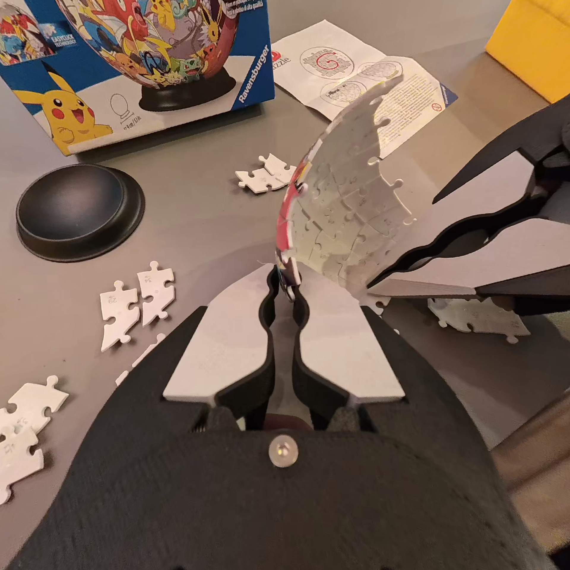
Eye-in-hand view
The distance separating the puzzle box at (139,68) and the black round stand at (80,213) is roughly 12 cm.
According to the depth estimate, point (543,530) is 13 cm from the camera.
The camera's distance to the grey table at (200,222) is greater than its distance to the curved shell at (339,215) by 3 cm.
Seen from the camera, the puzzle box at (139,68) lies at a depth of 18 cm.
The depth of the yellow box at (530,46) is 27 cm.
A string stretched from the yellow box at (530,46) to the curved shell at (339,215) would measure 35 cm.
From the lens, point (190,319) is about 9 cm away.
